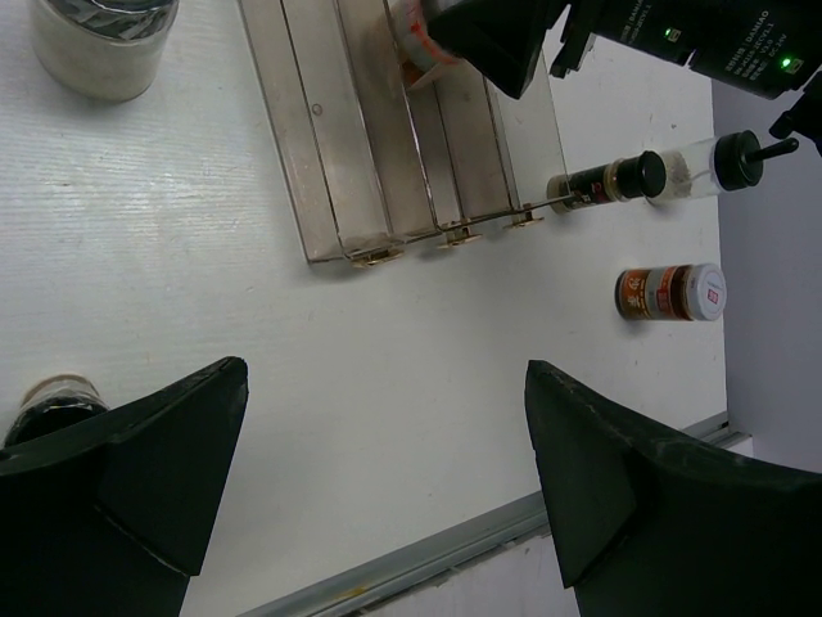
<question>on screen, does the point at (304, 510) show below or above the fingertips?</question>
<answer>Below</answer>
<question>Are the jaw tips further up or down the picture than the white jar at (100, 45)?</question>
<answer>Down</answer>
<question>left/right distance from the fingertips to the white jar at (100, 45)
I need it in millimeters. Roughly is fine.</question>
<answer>Left 138 mm</answer>
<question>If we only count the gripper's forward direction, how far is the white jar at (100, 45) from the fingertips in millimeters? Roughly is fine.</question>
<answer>165 mm</answer>
